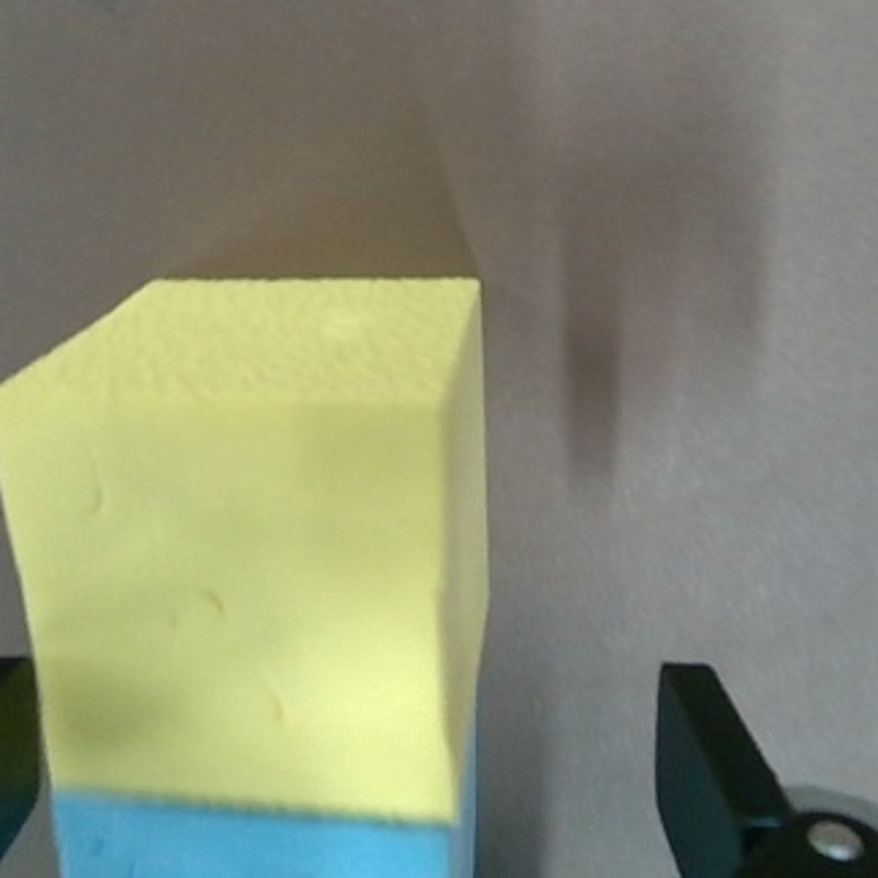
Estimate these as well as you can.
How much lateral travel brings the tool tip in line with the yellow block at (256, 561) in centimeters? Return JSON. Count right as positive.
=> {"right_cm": -1.0}
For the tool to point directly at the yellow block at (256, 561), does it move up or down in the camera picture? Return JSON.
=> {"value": "up"}
